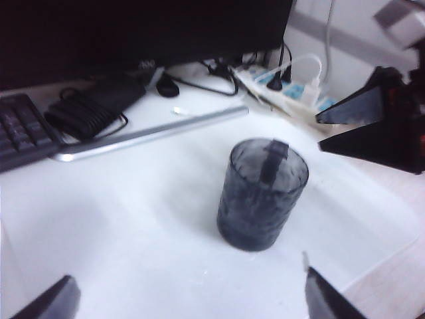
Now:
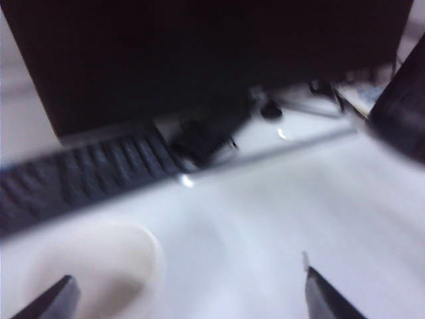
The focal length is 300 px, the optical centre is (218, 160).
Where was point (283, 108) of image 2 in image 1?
[180, 85]
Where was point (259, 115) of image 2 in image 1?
[154, 90]
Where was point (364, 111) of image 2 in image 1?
[255, 91]
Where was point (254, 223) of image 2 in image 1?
[140, 198]
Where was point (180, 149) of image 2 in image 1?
[56, 120]
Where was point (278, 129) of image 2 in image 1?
[173, 104]
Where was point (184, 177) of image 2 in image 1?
[61, 152]
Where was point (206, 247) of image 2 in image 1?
[82, 227]
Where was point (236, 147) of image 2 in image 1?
[125, 119]
